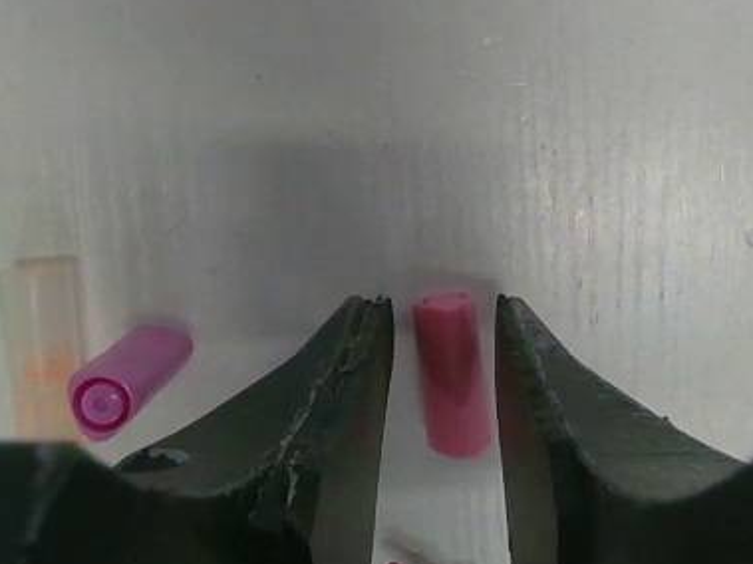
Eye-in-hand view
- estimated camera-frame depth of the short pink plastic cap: 15.1 centimeters
